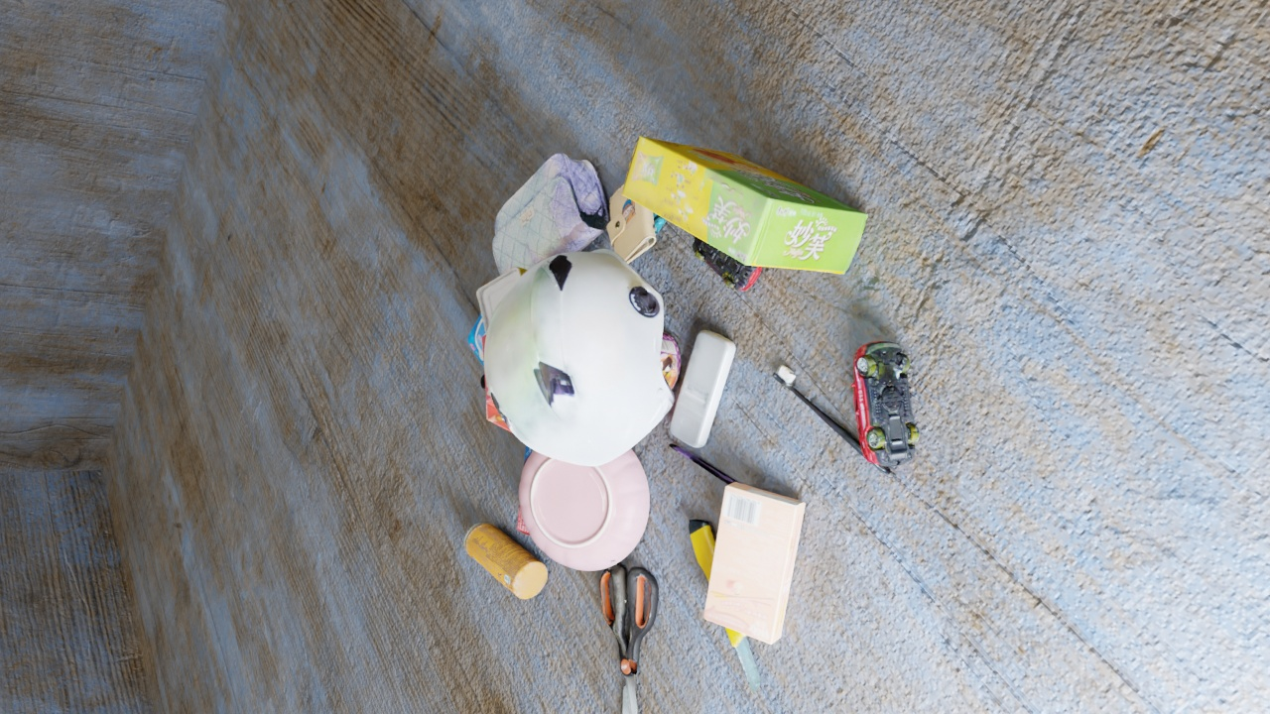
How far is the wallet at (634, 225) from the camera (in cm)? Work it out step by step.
Endpoints: (622, 186), (622, 258)
Physical size ≈ 9.2 cm
Apparent size = 258 − 186 = 72 px
Focal length ≈ 910 px
Depth = focal length × physical size / apparent size = 910 × 9.2 / 72 = 116.3 cm
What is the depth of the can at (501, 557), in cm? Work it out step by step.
Endpoints: (469, 530), (542, 589)
Physical size ≈ 13.8 cm
Apparent size = √((542 − 469)² + (589 − 530)²) = 94 px
Depth = focal length × physical size / apparent size = 910 × 13.8 / 94 = 133.6 cm
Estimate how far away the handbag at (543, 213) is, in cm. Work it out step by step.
Endpoints: (492, 239), (607, 202)
Physical size ≈ 16.9 cm
Apparent size = √((607 − 492)² + (239 − 202)²) = 121 px
Depth = focal length × physical size / apparent size = 910 × 16.9 / 121 = 127.1 cm
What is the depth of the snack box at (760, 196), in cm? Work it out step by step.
Endpoints: (631, 159), (852, 260)
Physical size ≈ 25.5 cm
Apparent size = √((852 − 631)² + (260 − 159)²) = 243 px
Depth = focal length × physical size / apparent size = 910 × 25.5 / 243 = 95.5 cm
